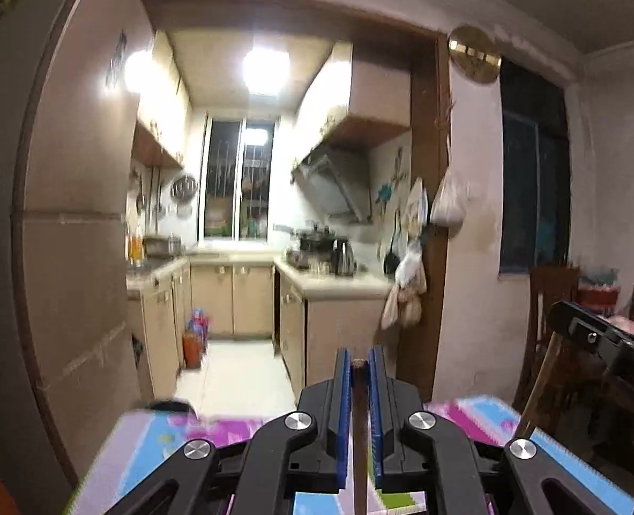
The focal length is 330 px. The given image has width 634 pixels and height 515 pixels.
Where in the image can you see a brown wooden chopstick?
(359, 440)

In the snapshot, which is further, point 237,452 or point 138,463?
point 138,463

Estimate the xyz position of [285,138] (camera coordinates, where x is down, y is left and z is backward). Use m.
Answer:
(-1.284, 0.358, -3.410)

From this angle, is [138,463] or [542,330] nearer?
[138,463]

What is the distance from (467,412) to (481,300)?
1072 millimetres

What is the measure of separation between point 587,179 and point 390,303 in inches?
67.02

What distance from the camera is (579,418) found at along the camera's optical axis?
1347 mm

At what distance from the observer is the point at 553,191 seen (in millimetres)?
1729

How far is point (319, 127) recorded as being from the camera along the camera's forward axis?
6.911ft

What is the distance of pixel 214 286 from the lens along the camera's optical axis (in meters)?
2.889

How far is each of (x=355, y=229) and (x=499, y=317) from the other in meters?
1.310

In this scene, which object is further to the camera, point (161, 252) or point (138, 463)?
point (161, 252)

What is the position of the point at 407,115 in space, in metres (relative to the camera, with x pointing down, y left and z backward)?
(-0.775, -0.471, -1.623)

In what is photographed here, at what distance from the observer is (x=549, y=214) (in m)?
1.733

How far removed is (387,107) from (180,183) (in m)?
2.330

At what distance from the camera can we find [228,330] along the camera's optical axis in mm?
2968

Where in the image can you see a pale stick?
(541,381)

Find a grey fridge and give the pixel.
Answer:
(69,226)

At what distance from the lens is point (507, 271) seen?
159.4cm

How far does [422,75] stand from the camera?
147.8 cm
